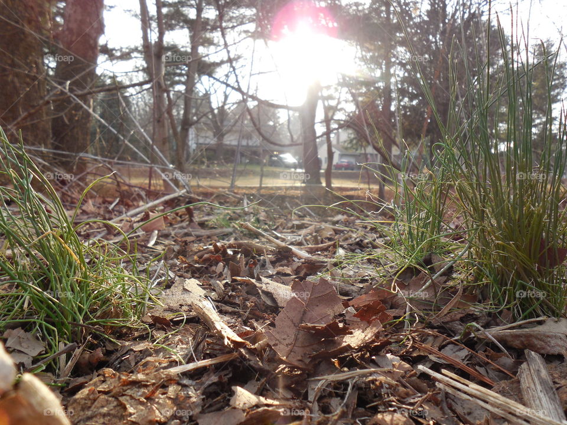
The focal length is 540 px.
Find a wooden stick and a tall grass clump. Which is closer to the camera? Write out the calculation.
Wooden stick: pixel (278, 242), depth ≈ 98.9 cm
Tall grass clump: pixel (417, 212), depth ≈ 76.9 cm
Depths: 76.9 < 98.9
Answer: tall grass clump
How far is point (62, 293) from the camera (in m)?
0.594
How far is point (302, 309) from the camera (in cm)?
63.8
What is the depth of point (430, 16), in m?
1.447
